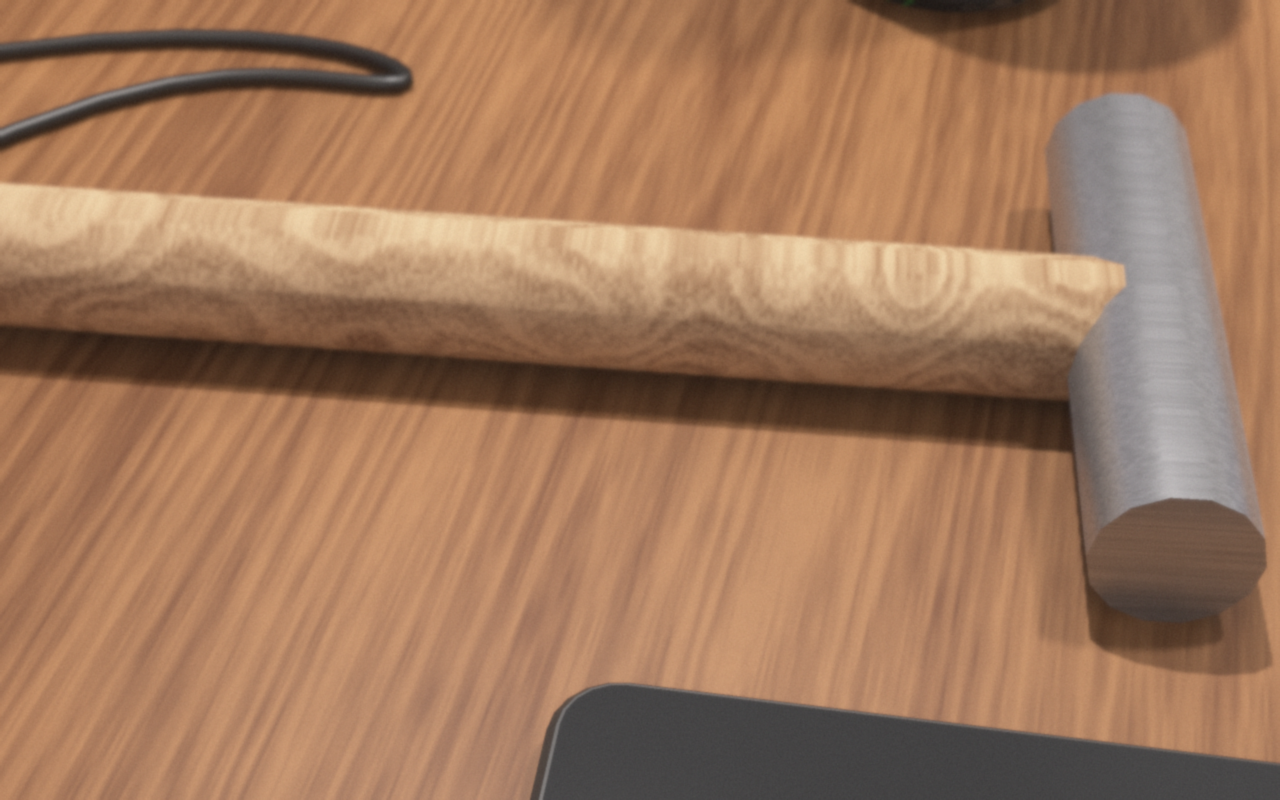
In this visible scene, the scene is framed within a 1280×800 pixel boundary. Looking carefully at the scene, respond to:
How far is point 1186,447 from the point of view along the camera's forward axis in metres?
0.313

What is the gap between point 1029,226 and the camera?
400 millimetres

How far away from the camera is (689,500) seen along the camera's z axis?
1.118 ft

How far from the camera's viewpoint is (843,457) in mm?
349

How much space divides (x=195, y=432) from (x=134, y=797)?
0.077 m

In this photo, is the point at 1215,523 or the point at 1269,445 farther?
the point at 1269,445

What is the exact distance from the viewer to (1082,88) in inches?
17.23

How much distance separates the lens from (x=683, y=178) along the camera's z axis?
16.15 inches

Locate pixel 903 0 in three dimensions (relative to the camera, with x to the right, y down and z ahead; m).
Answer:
(0.058, -0.088, 0.458)

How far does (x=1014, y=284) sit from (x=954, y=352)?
0.049 ft

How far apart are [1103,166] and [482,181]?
120 millimetres

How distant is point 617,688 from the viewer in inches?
11.77

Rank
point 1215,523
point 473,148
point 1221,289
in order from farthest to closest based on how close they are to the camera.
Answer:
point 473,148
point 1221,289
point 1215,523

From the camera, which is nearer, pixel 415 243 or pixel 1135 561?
pixel 1135 561

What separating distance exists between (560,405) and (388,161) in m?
0.082

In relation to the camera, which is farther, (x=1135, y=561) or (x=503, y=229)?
(x=503, y=229)

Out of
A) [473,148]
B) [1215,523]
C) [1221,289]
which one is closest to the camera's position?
[1215,523]

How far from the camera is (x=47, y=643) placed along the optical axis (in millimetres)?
315

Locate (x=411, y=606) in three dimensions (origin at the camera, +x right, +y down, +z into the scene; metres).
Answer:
(-0.035, 0.032, 0.322)

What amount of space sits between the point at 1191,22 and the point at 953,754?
228 millimetres

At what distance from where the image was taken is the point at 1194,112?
431 mm

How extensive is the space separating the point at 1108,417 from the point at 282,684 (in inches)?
5.26

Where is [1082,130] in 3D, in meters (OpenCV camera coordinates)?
(0.082, -0.050, 0.383)
